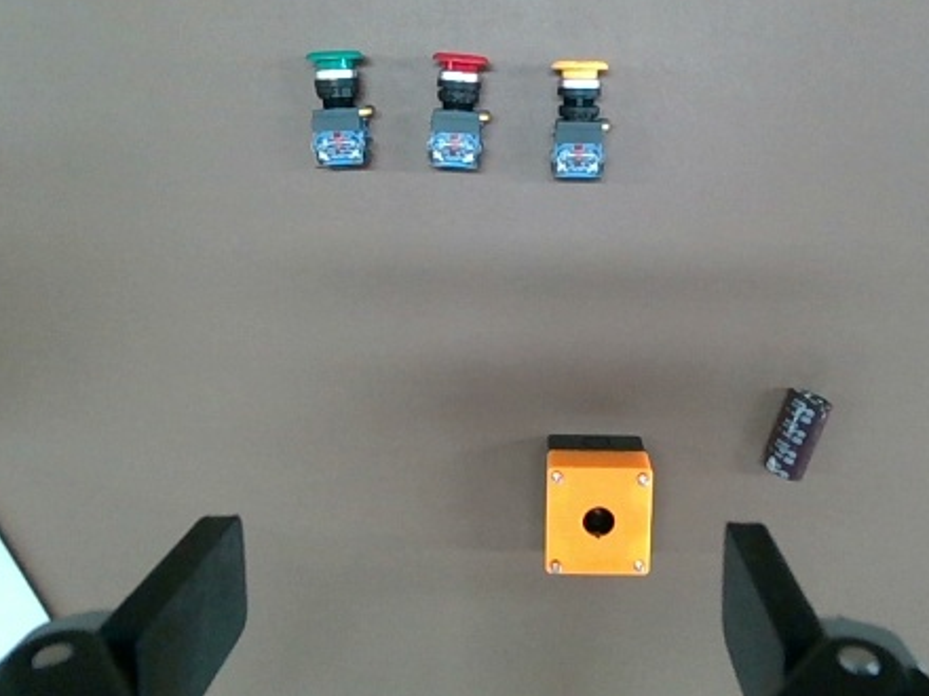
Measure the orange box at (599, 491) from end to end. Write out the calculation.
Actual size ≈ 9.5 cm
Opposite edges: (597, 573), (601, 436)
Size in the image = √((601 − 597)² + (573 − 436)²) = 137 px
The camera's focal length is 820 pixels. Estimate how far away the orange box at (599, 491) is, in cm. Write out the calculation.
Depth = focal length × actual size ÷ size in the image = 820 × 9.5 ÷ 137 = 56.9 cm
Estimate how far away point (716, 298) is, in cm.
60.1
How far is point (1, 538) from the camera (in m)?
0.622
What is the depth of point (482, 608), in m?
0.636
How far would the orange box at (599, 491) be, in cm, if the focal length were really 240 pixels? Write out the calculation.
Depth = focal length × actual size ÷ size in the image = 240 × 9.5 ÷ 137 = 16.6 cm
